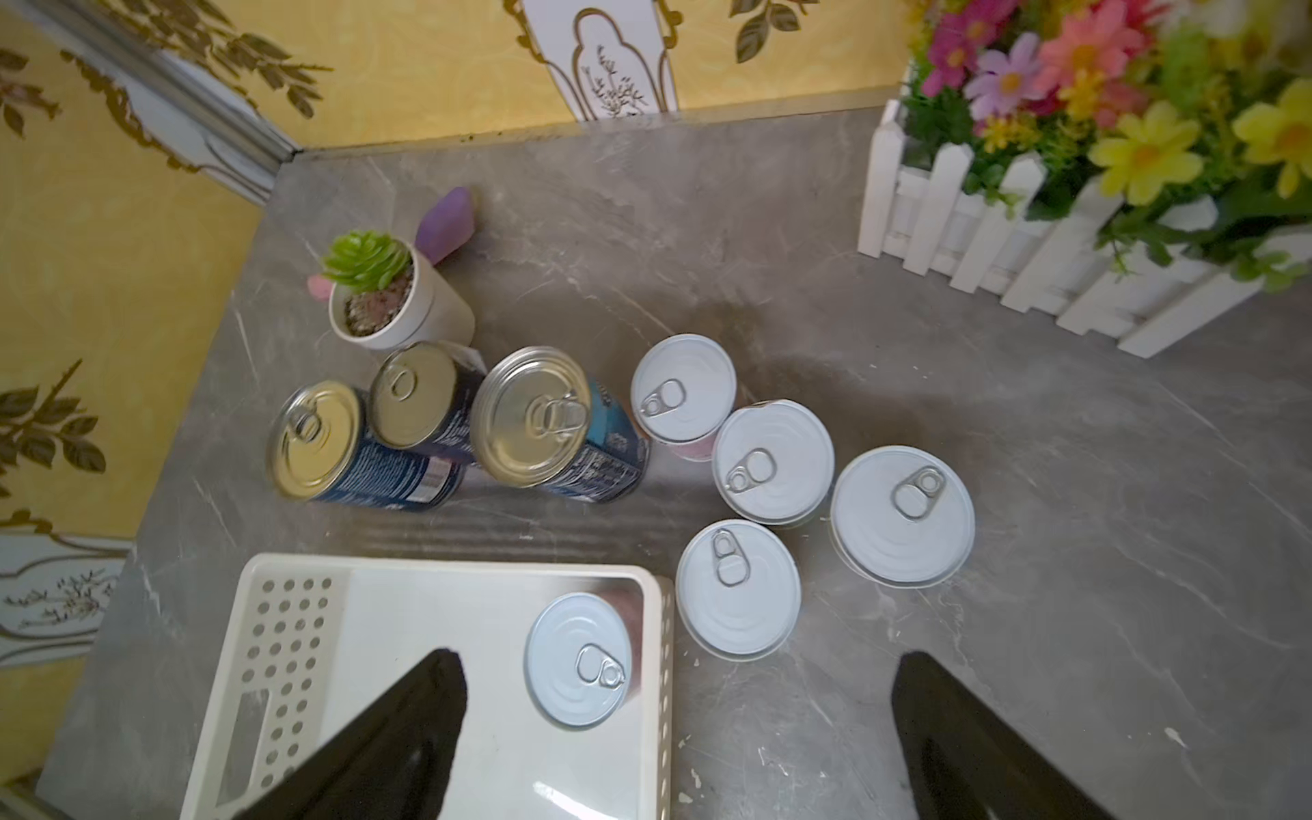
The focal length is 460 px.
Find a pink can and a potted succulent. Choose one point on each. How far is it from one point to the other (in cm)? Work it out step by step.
Pink can: pixel (685, 380), depth ≈ 32.6 cm
Potted succulent: pixel (393, 303), depth ≈ 39.1 cm
Difference across the image ≈ 25.5 cm
Depth difference = 39.1 - 32.6 = 6.5 cm
Total distance = √(difference across the image² + depth difference²) = √(25.5² + 6.5²) = 26.3 cm
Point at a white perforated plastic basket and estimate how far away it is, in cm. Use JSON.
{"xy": [334, 624], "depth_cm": 40.8}
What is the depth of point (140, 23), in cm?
51.1
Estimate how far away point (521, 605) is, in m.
0.373
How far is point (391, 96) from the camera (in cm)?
54.2
